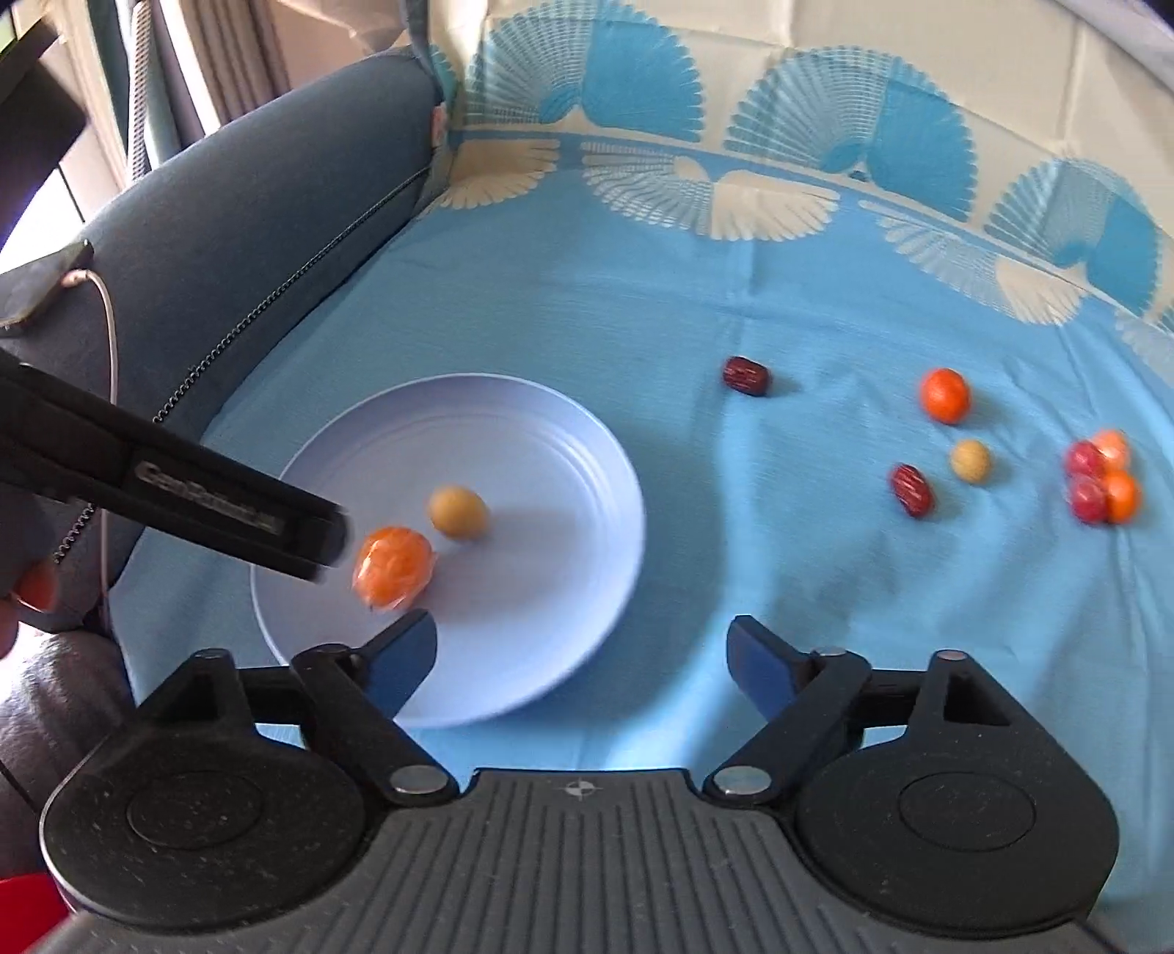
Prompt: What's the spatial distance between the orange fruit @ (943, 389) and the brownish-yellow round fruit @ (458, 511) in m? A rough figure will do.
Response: 0.30 metres.

